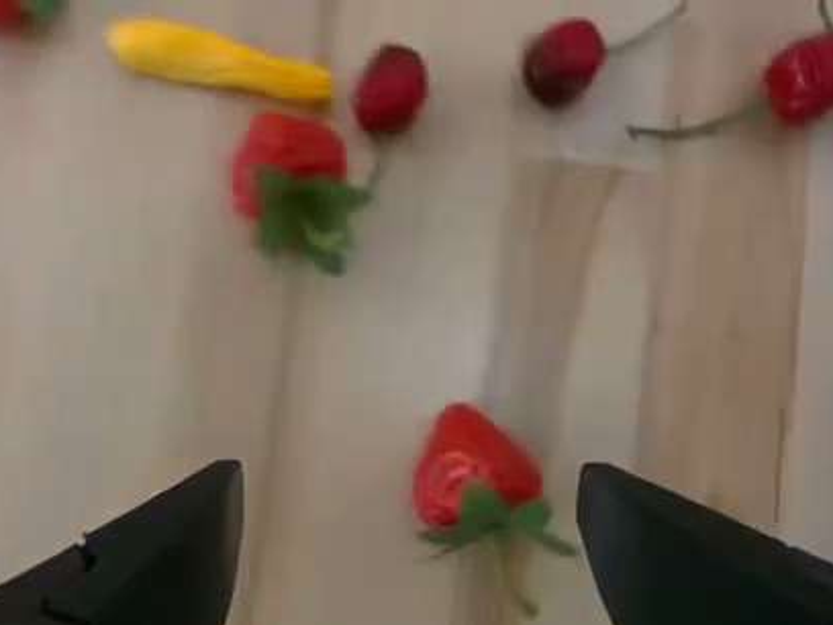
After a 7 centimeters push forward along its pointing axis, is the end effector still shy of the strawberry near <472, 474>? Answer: No
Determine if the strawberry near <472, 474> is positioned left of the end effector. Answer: No
